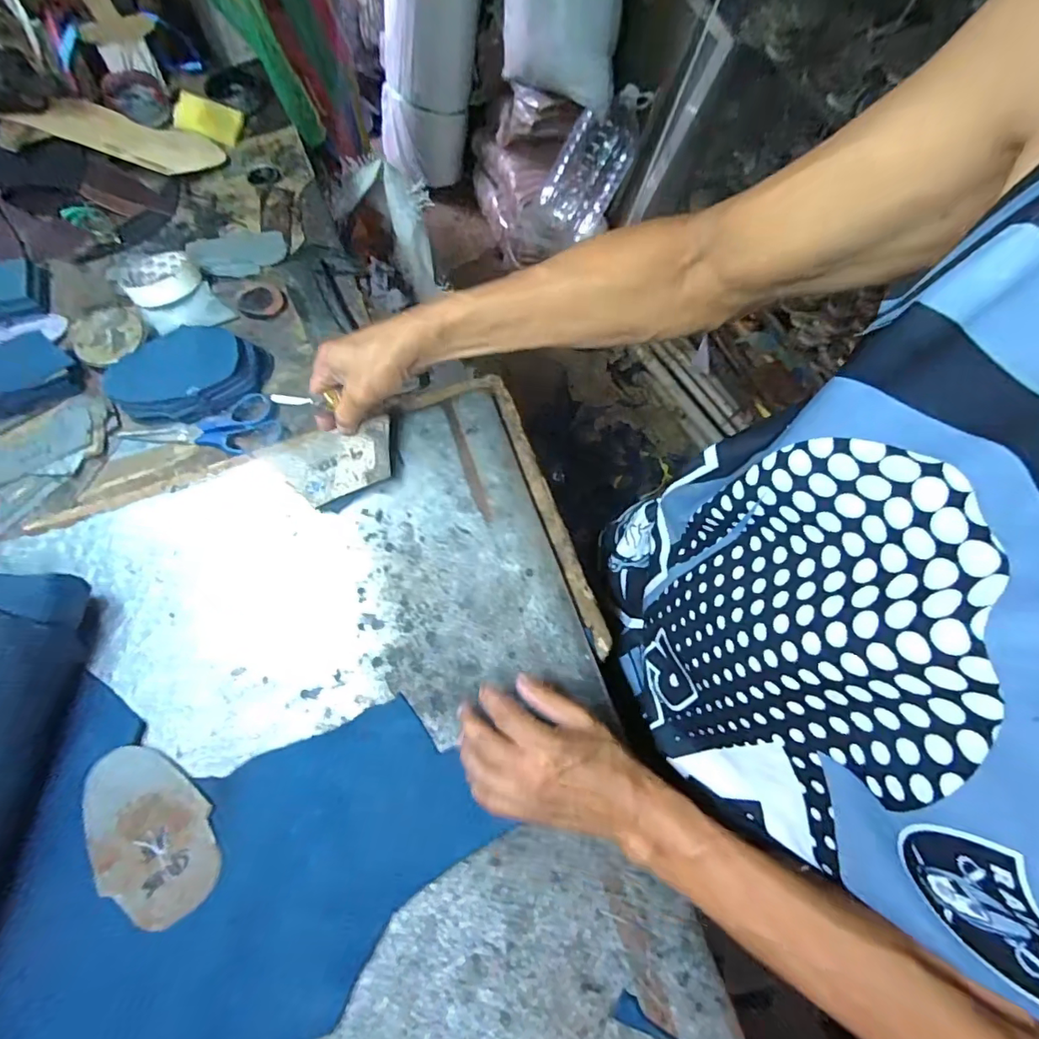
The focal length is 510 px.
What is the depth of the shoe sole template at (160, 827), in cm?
40.6
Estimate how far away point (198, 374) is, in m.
0.548
